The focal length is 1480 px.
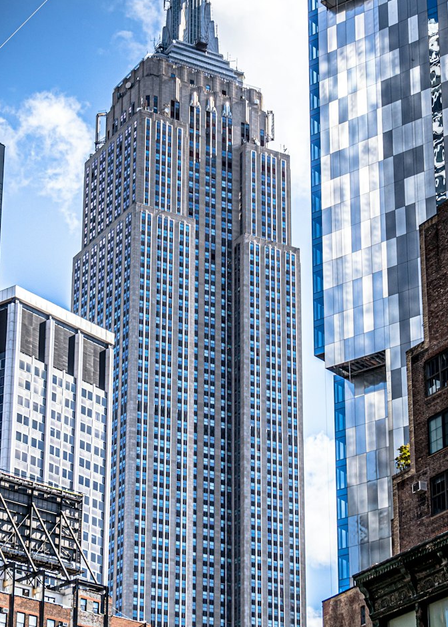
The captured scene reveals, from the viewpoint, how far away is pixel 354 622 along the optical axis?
78764 millimetres

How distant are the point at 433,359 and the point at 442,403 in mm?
2285

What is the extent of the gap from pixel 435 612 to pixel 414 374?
51.9ft

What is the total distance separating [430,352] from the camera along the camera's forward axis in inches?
2695

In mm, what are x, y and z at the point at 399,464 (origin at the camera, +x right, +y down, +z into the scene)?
(9064, 7786, 76972)

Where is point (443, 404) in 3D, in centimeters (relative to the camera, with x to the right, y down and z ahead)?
(988, 408, 6698)

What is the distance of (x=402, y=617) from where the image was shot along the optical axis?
2300 inches

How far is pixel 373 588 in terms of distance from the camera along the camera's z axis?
5988 centimetres

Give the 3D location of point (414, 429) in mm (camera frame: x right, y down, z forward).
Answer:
(8875, 5414, 69503)

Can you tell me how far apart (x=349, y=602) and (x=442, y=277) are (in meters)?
20.8

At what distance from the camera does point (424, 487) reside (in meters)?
68.3

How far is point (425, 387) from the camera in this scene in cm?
6857

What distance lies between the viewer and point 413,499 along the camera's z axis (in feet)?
228

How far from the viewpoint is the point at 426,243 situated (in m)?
70.5

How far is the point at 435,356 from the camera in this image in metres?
68.1

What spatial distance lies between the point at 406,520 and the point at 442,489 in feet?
12.3
